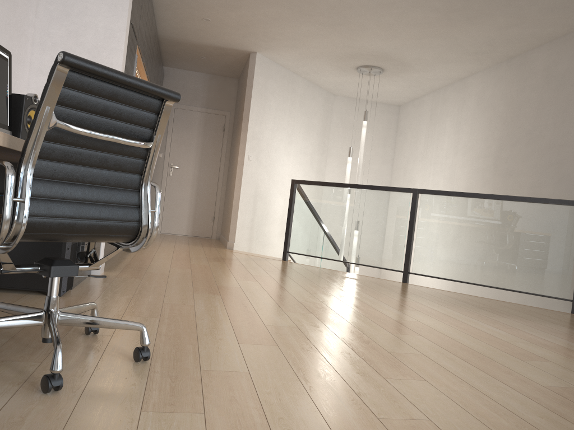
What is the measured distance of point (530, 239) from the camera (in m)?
4.62

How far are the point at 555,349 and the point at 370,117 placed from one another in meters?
6.42

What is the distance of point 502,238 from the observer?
475 centimetres

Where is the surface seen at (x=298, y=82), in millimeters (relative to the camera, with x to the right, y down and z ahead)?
(177, -2047, 7643)

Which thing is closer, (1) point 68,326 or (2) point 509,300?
(1) point 68,326

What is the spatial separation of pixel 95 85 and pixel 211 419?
1.06m

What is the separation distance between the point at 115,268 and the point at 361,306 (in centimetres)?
196

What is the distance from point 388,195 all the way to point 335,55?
7.23ft

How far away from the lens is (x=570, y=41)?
16.2 feet

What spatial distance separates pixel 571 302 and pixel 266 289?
2881mm

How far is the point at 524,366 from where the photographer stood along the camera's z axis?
2396 mm

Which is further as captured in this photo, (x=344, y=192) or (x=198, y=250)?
(x=198, y=250)

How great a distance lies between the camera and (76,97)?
152 cm

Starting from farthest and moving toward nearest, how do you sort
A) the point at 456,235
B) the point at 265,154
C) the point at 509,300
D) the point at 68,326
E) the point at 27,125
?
1. the point at 265,154
2. the point at 509,300
3. the point at 456,235
4. the point at 27,125
5. the point at 68,326

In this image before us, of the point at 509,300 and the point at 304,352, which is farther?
the point at 509,300

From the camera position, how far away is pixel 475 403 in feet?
5.89

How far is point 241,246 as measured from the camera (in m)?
6.89

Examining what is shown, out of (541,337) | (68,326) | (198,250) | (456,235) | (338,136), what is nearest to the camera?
(68,326)

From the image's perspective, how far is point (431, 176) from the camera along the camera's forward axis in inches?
292

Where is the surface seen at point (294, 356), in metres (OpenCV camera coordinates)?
(0.03, 0.60, 2.11)

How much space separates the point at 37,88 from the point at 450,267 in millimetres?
3976

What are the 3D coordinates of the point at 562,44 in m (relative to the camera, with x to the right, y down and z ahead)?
(2.79, -1.73, 5.04)

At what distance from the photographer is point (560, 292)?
4461 millimetres
